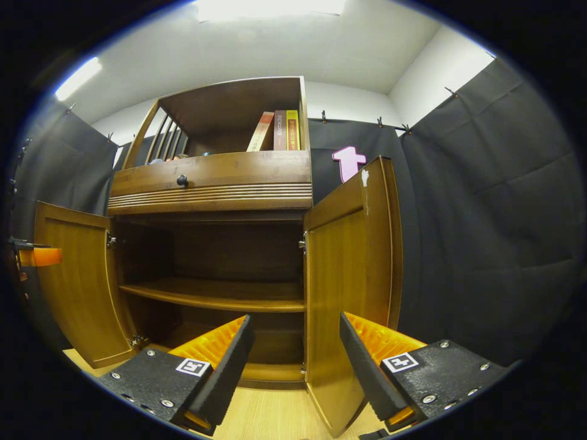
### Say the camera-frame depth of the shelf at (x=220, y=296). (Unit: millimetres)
485 mm.

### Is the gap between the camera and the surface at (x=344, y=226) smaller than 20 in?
Yes.

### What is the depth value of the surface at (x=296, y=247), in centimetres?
81.6 cm.

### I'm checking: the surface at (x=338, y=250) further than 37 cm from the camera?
No.

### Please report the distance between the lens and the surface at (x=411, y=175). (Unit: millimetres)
1101 mm.

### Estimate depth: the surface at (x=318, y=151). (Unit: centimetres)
109.0 cm.

